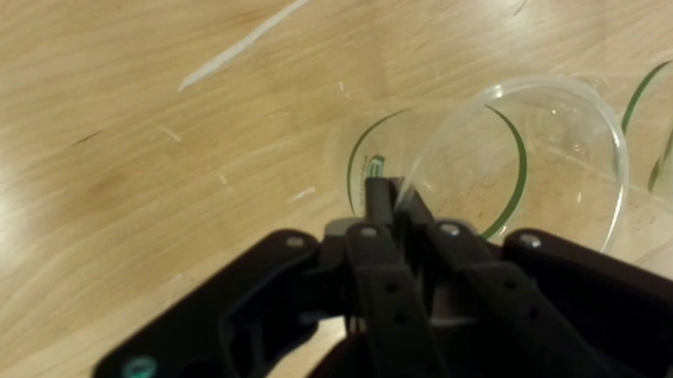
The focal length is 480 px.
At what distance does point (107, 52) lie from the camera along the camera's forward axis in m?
0.213

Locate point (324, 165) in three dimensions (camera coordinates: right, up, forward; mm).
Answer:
(-6, 13, 257)

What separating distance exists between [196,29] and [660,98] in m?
0.289

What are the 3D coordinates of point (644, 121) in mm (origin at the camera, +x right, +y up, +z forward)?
(200, 44, 316)

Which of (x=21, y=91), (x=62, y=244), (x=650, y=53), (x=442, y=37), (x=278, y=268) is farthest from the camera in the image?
(x=650, y=53)

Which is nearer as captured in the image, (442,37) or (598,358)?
(598,358)

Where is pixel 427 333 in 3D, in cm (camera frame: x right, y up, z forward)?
(1.6, -2.5, 8.2)

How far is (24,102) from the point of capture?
0.209m

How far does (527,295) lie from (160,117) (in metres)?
0.188

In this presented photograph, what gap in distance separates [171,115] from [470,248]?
165 mm

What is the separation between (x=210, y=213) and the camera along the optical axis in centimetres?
24.7

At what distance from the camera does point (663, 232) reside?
0.346 metres

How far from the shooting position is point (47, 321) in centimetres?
23.8

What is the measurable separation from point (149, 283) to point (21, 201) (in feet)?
0.236

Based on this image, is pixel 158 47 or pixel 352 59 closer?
pixel 158 47

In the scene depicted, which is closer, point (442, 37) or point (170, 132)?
point (170, 132)

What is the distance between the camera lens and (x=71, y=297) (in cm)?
23.8

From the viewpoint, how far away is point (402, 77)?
0.256 meters

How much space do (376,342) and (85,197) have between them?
0.642 ft

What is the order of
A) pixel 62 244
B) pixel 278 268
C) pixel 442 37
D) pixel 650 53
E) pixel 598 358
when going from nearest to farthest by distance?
pixel 598 358 < pixel 278 268 < pixel 62 244 < pixel 442 37 < pixel 650 53

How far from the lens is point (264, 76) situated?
23.5cm

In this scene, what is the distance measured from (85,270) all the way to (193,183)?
70mm

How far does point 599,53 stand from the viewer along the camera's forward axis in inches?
11.32
